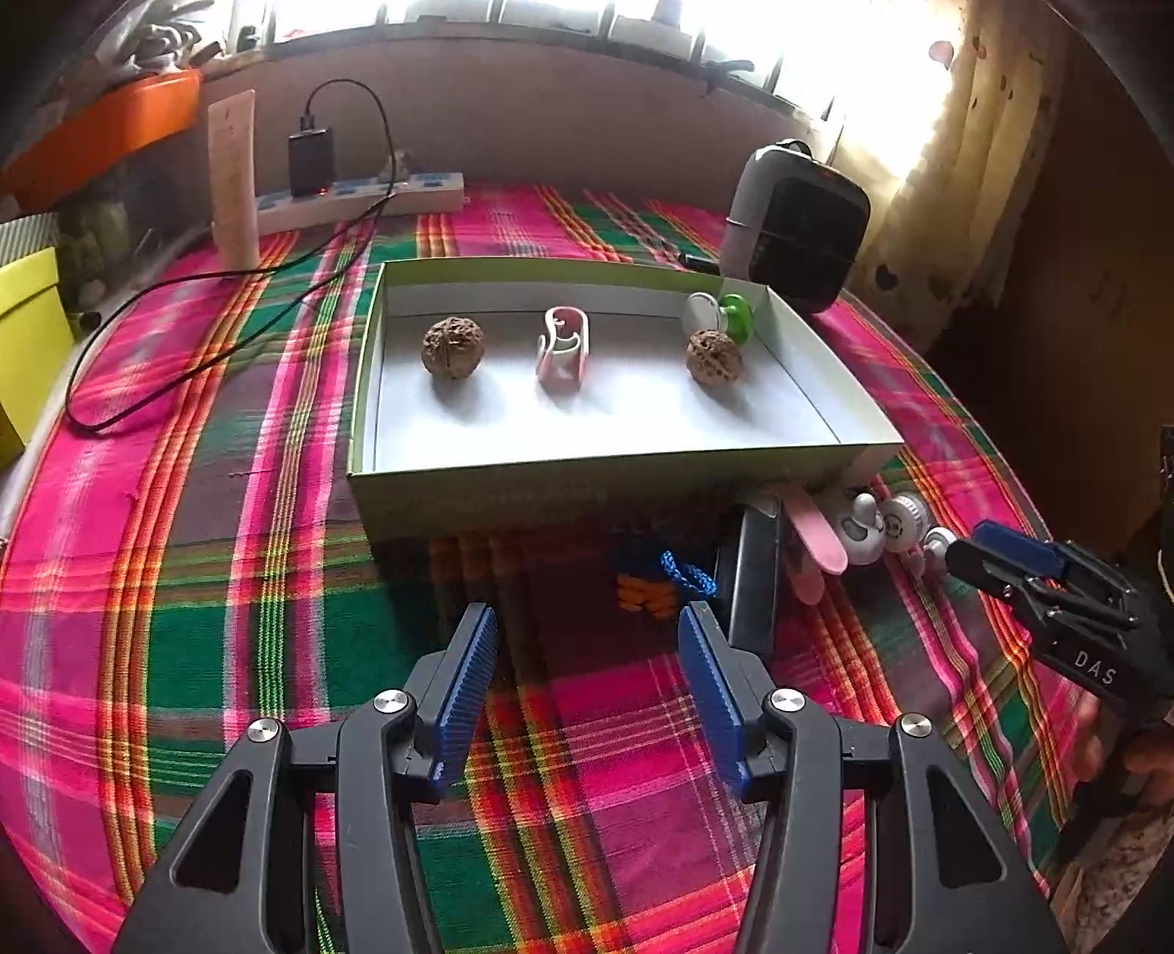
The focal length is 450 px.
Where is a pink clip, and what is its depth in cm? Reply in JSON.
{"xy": [562, 346], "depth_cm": 20.7}
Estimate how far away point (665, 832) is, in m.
0.10
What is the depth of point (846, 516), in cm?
16.7
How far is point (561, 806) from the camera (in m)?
0.10
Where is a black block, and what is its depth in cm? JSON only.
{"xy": [756, 580], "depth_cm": 13.1}
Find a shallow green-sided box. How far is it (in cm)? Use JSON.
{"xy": [610, 492], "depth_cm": 14.7}
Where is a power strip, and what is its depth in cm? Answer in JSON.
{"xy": [353, 198], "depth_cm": 29.6}
